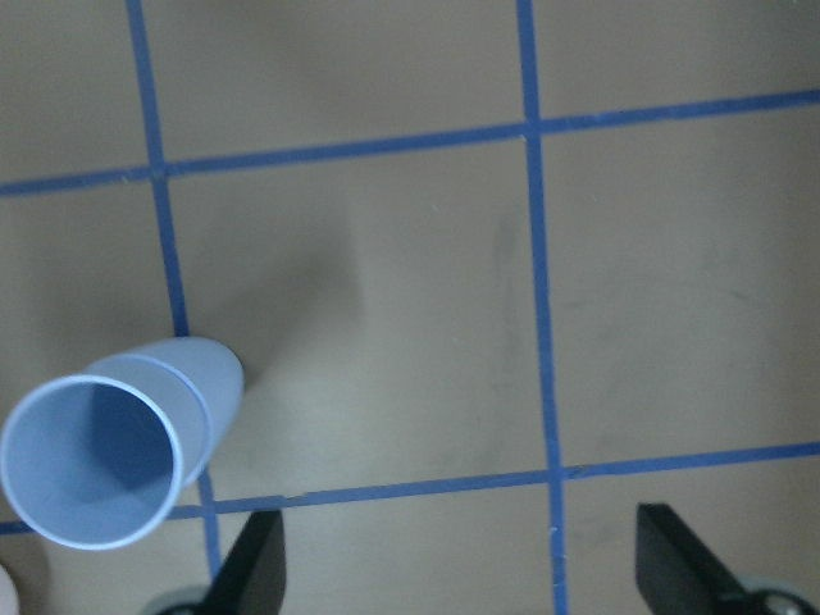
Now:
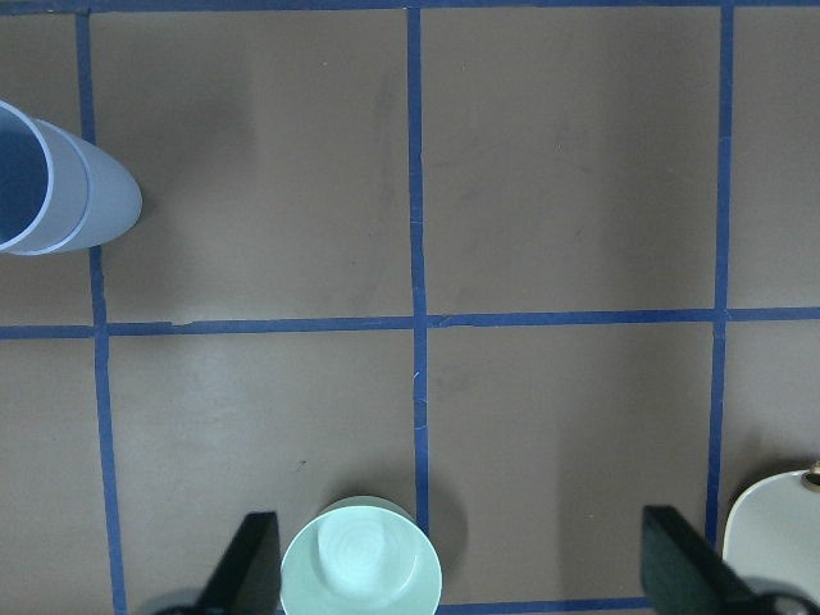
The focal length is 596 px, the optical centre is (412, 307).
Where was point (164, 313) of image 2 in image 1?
[274, 486]
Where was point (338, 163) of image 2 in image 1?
[455, 313]
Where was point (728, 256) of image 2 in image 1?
out of view
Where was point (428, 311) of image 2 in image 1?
[563, 463]
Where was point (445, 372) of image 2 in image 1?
[585, 526]
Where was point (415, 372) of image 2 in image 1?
[552, 528]
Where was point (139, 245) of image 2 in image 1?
[241, 418]
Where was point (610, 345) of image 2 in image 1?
[769, 484]
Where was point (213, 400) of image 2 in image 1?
[334, 572]
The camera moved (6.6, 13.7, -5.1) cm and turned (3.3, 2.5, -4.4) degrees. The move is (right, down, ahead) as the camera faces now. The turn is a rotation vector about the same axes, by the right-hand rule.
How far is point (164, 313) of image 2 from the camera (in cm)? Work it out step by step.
Match in image 1: (274, 486)
Lens distortion: small
Without the rotation = (274, 486) rotated by (-3.3, -2.5, 4.4) degrees = (228, 514)
Shift in y = 514 - 313 = 201 px
Pixels from centre = 514 - 307 = 207 px
Depth = (focal length × move down - pixels from centre × move ahead) / shift = (596 × 13.7 - 207 × (-5.1)) / 201 = (8165.2 - (-1055.7)) / 201 = 9220.9 / 201 = 45.9 cm
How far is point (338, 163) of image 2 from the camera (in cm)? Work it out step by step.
Match in image 1: (455, 313)
Lens distortion: small
Without the rotation = (455, 313) rotated by (-3.3, -2.5, 4.4) degrees = (427, 350)
Shift in y = 350 - 163 = 187 px
Pixels from centre = 350 - 307 = 43 px
Depth = (focal length × move down - pixels from centre × move ahead) / shift = (596 × 13.7 - 43 × (-5.1)) / 187 = (8165.2 - (-219.3)) / 187 = 8384.5 / 187 = 44.8 cm
